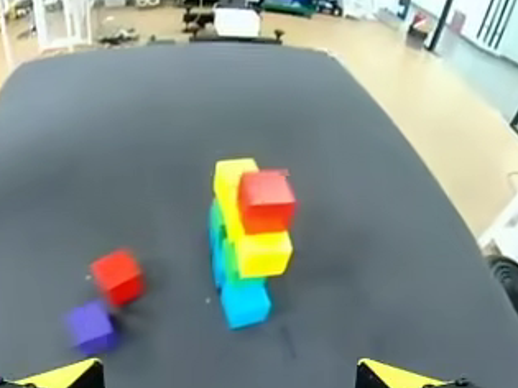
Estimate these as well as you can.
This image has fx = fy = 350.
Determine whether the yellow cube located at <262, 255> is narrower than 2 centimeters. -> Nope.
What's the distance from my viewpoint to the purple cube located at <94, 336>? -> The image puts the purple cube located at <94, 336> at a depth of 23.0 centimeters.
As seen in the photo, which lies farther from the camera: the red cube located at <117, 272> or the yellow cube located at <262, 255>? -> Out of the red cube located at <117, 272> and the yellow cube located at <262, 255>, the one further from the camera is the red cube.
